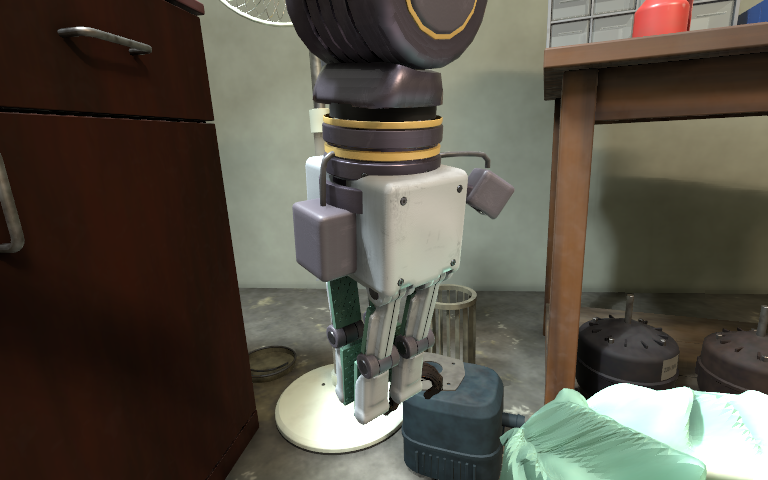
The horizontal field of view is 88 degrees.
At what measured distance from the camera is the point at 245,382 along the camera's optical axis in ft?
2.96

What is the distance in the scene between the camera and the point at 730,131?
1450mm

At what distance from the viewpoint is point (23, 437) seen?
0.43 metres

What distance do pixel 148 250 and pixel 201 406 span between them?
12.59 inches

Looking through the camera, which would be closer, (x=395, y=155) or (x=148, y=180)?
(x=395, y=155)

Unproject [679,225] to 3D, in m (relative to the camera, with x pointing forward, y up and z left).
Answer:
(1.555, 0.056, -1.146)

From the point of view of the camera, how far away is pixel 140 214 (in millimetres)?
601

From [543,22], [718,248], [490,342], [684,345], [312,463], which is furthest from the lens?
[718,248]

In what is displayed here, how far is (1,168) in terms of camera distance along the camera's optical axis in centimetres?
38.0

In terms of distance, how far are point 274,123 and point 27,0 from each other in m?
1.29

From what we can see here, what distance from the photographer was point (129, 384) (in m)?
0.58

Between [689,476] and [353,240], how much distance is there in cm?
21.3

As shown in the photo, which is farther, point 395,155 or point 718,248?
point 718,248

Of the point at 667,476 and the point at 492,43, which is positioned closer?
the point at 667,476

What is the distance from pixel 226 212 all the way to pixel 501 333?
3.198 ft

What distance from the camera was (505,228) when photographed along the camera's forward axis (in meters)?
1.66

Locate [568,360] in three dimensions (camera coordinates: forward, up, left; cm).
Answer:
(74.5, -22.4, -34.3)

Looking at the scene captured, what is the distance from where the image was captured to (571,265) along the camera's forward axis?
70.2 cm

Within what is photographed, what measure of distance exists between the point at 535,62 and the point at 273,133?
1082mm

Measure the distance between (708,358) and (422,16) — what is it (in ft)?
3.00

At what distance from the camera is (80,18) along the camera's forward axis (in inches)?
19.90

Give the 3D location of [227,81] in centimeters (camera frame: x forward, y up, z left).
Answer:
(169.4, 67.0, 66.1)

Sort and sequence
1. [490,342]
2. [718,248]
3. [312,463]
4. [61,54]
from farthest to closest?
[718,248] → [490,342] → [312,463] → [61,54]
